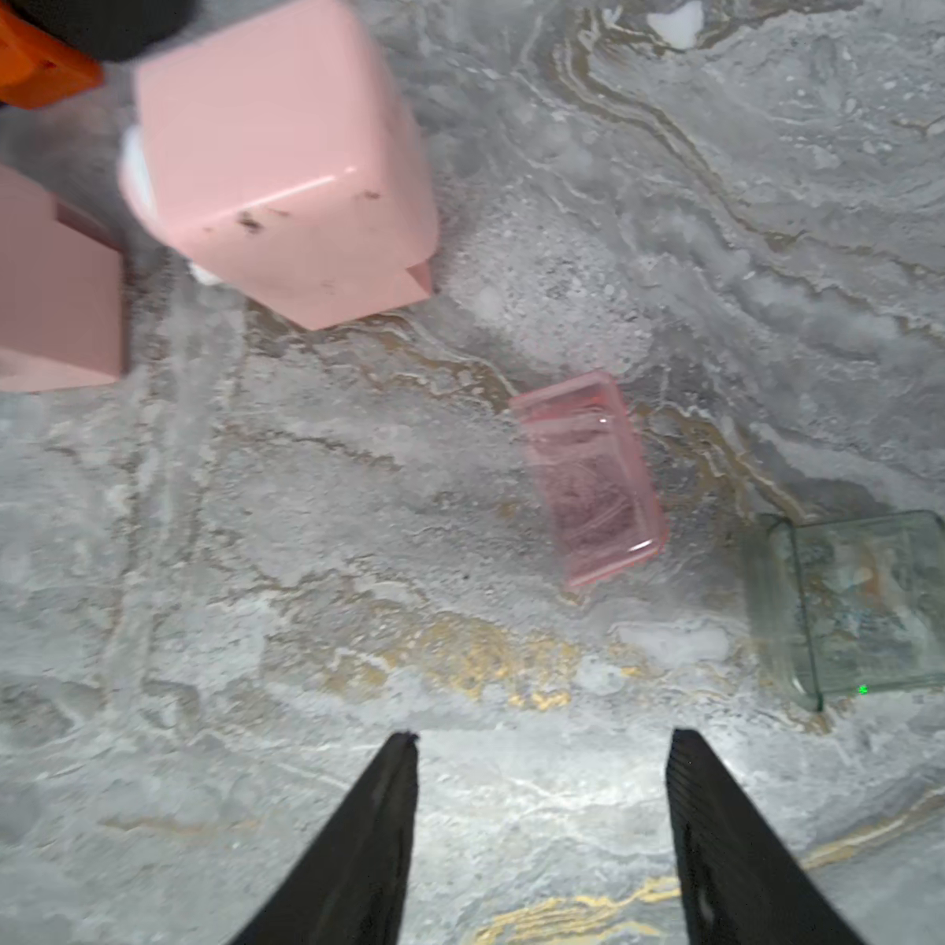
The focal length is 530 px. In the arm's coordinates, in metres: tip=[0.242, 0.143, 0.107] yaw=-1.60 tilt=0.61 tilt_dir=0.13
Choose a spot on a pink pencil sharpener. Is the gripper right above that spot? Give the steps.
Pink pencil sharpener: pixel (282, 164)
Spot straight below the gripper: (580, 651)
Error right in the picture ≈ -0.072 m
Error up in the picture ≈ 0.124 m
Picture right, in the arm's axes = (cos(yaw), sin(yaw)) = (cos(-1.60), sin(-1.60)) = (-0.029, -1.000)
Picture up, in the arm's axes = (-sin(yaw), cos(yaw)) = (1.000, -0.029)
Move = error right × picture right + error up × picture up = -0.072 × (-0.029, -1.000) + 0.124 × (1.000, -0.029) = (0.126, 0.068) m
New position = tip + move = (0.242, 0.143) + (0.126, 0.068) = (0.368, 0.211) m
Distance to move = √(0.126² + 0.068²) = 0.143 m
Lined up (within 0.02 m)? 0.143 ≥ 0.02, so no
